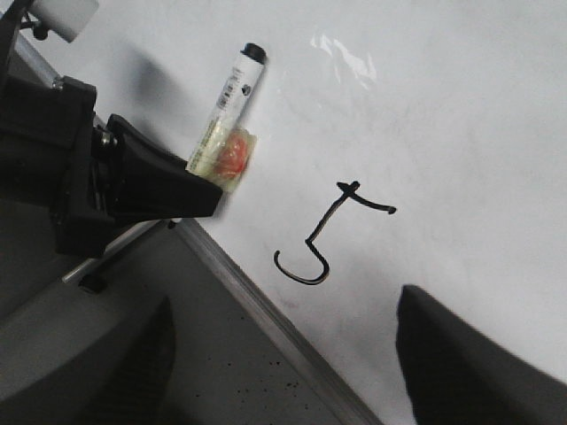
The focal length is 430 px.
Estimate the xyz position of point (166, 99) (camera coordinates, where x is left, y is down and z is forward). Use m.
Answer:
(0.091, -0.078, 0.326)

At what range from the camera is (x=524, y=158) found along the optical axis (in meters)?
0.19

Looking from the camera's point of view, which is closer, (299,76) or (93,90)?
(93,90)

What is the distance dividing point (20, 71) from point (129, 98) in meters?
0.19

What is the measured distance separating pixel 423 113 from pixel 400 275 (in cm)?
8.3

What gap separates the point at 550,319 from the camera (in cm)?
18.8

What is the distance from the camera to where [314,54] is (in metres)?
0.24

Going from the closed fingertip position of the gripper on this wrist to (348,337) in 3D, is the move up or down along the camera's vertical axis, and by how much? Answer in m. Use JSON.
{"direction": "down", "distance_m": 0.046}

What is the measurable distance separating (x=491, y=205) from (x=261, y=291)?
154 millimetres

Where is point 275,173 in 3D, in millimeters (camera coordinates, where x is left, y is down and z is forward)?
(7, -19, 270)

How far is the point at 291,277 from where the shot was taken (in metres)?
0.27

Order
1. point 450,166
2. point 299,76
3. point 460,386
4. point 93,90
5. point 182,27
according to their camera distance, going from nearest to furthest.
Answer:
point 460,386
point 450,166
point 93,90
point 299,76
point 182,27

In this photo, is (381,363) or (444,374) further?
(381,363)

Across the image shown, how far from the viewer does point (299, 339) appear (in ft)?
0.89

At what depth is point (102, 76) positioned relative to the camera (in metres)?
0.38

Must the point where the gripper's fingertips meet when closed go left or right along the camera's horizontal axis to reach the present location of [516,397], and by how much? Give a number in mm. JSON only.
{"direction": "right", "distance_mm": 34}

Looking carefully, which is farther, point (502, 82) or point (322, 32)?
point (322, 32)

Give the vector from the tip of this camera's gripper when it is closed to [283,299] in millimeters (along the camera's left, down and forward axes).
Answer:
(3, 30, 159)

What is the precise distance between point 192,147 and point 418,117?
0.17 metres

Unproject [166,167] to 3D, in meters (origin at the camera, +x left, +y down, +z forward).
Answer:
(0.069, -0.020, 0.248)

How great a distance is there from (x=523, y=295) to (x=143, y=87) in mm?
294

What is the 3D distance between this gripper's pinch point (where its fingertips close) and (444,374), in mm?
43

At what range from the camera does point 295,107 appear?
0.838 ft

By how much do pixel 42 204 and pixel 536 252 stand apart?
0.770ft

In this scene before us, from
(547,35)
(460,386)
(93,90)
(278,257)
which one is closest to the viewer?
(460,386)

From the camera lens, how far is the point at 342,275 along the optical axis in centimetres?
24.9

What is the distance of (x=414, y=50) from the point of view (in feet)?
0.69
